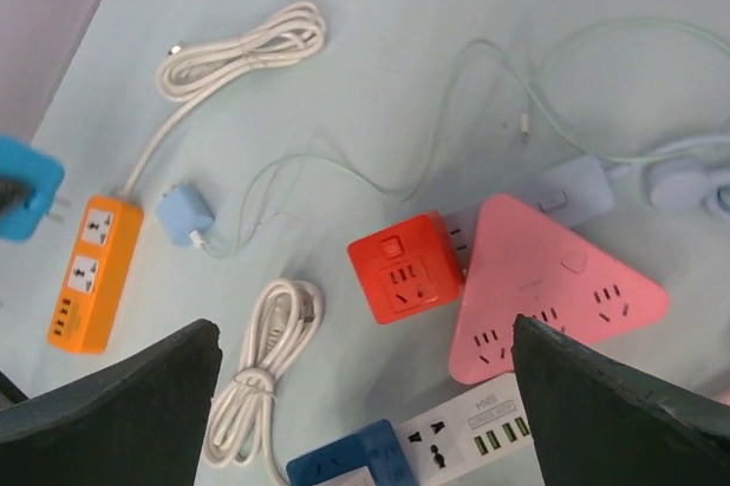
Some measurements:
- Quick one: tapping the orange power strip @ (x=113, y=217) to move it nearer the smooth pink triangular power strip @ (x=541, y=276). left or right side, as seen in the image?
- left
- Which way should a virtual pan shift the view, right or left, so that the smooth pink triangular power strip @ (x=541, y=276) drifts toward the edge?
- left
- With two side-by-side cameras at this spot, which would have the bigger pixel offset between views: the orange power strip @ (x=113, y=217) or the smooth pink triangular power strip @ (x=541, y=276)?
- the smooth pink triangular power strip
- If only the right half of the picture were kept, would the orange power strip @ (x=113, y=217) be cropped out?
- yes
